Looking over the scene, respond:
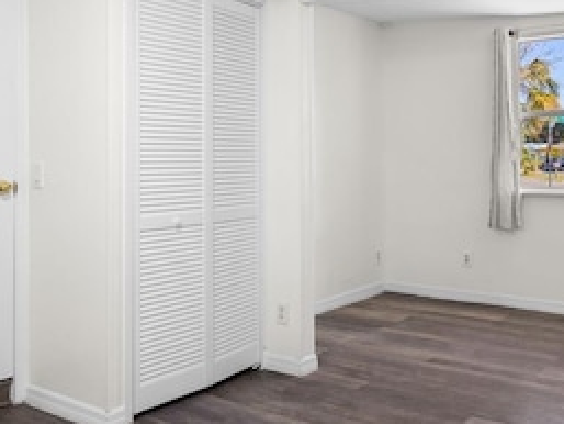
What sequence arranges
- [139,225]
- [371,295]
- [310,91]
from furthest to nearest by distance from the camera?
1. [371,295]
2. [310,91]
3. [139,225]

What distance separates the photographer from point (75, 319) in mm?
3208

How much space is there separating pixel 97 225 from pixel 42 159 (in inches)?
19.0

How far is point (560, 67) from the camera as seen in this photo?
5.38 meters

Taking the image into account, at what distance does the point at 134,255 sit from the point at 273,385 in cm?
112

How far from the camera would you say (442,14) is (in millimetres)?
5442

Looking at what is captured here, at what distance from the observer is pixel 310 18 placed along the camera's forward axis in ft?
12.4

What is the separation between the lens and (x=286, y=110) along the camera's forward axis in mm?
3846

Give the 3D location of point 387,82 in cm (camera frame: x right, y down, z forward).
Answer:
(96, -119, 602)

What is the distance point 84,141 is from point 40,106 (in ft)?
1.18

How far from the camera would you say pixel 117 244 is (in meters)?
3.09

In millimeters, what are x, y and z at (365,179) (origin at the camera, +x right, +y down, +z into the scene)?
(732, -304, 5880)

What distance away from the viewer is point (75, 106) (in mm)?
3119

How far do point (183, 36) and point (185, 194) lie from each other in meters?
0.80

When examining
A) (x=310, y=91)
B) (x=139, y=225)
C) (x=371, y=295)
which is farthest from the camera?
(x=371, y=295)

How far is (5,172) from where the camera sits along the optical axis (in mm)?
3261

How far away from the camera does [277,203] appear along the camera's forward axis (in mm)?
3932

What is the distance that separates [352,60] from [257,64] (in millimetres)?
1944

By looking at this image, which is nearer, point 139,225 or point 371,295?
point 139,225

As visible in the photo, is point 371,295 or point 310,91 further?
point 371,295

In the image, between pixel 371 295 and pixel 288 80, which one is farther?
pixel 371 295

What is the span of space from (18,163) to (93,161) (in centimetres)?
48

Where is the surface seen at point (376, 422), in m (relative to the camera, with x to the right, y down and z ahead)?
(0.44, 0.97, 3.22)
